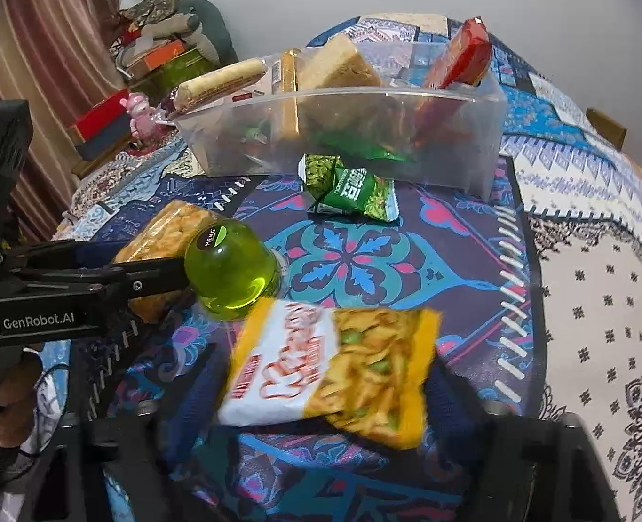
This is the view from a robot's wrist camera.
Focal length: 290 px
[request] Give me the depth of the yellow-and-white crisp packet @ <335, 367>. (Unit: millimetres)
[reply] 91 mm.
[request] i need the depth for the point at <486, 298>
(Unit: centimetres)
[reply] 12.2 cm.
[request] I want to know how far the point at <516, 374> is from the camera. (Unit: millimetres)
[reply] 95 mm.
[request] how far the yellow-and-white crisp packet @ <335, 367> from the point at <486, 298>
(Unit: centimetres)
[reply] 8.3 cm.
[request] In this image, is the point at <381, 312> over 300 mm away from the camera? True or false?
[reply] False.
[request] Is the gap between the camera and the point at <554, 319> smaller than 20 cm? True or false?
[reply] True.
